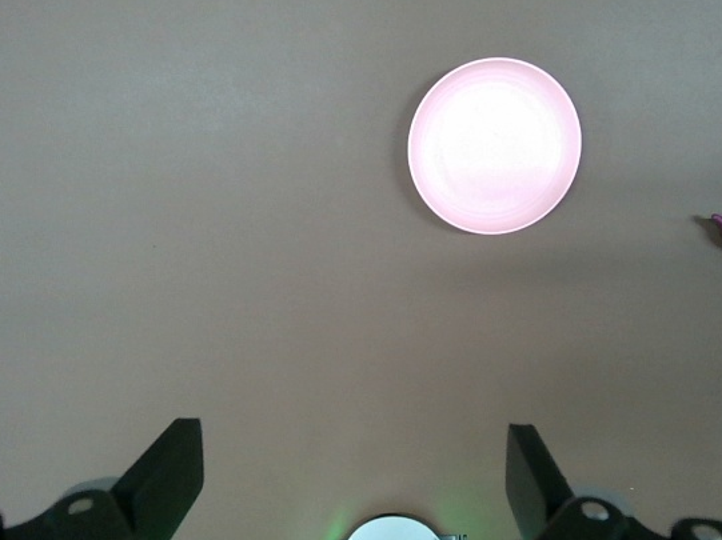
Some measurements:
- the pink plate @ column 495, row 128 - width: 20 cm
